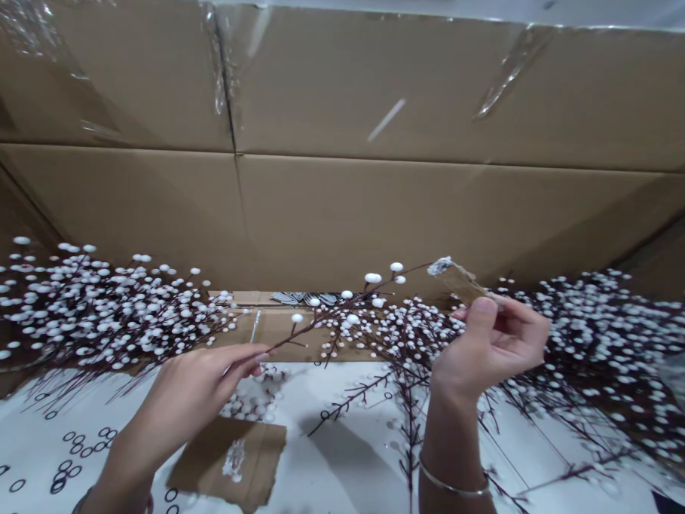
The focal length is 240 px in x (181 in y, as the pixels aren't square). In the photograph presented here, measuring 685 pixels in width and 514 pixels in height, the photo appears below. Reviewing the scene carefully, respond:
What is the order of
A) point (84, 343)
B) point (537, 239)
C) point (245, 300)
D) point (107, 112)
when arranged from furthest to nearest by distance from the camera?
point (245, 300)
point (537, 239)
point (84, 343)
point (107, 112)

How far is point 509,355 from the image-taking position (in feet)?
0.699

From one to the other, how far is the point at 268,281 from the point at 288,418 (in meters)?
0.332

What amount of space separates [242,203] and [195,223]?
10.4 centimetres

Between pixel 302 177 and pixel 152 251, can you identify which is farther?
pixel 152 251

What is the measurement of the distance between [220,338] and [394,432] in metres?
0.376

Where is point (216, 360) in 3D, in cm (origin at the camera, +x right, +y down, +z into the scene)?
(-10.8, 11.7, 18.4)

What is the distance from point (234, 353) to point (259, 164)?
1.099ft

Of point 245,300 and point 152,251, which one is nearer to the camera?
point 152,251

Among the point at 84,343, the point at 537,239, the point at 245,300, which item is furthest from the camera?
the point at 245,300

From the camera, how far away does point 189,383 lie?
16.8 centimetres

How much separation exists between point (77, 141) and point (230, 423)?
0.594 metres

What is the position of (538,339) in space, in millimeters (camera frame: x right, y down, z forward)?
(156, 90, 210)

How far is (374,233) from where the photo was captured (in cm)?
47.4

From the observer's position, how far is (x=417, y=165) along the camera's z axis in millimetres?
388

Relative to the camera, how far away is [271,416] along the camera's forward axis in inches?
13.67

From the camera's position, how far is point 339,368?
1.489 ft

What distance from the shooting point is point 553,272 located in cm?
61.5

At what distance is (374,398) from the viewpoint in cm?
40.5

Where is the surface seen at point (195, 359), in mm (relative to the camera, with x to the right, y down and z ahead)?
(-125, 116, 182)

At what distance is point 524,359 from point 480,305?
0.203 ft

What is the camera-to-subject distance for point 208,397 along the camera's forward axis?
17.1cm
